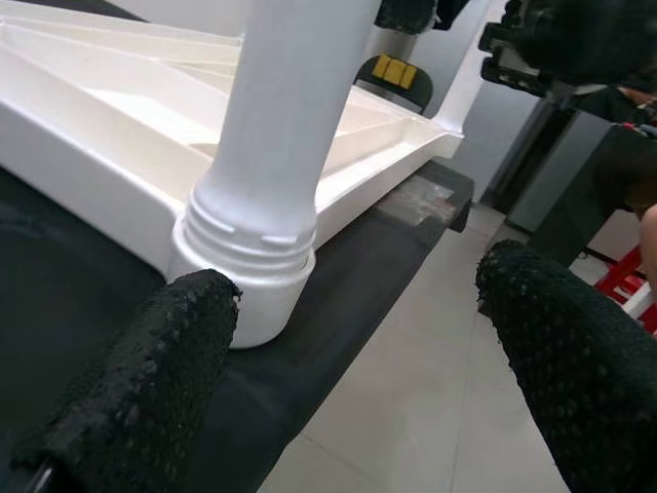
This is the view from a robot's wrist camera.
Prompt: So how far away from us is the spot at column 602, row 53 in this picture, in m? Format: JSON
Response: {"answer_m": 0.179}

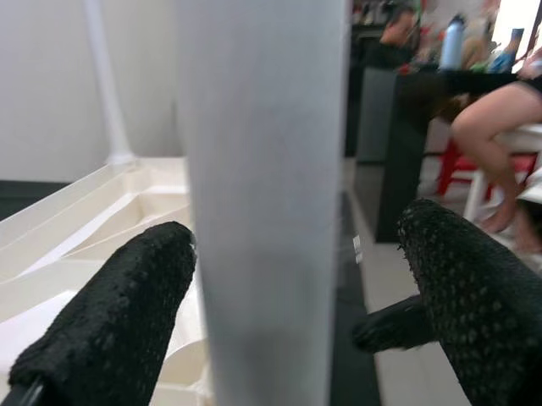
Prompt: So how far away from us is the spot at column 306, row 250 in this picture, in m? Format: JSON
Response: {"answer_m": 0.093}

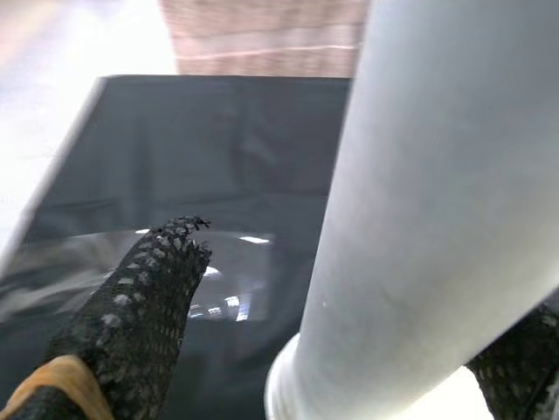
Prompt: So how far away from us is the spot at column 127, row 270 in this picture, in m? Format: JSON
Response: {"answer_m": 0.069}

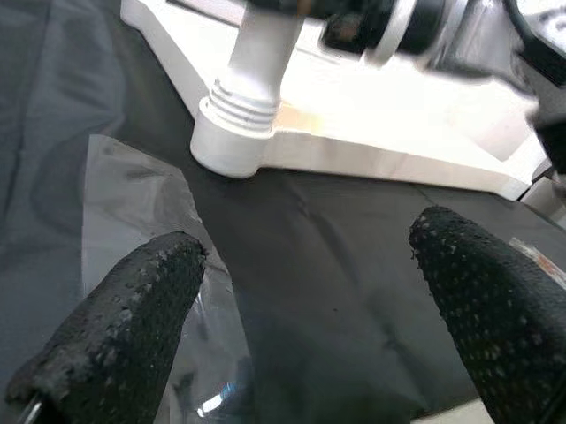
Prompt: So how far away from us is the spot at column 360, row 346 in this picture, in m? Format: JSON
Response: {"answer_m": 0.202}

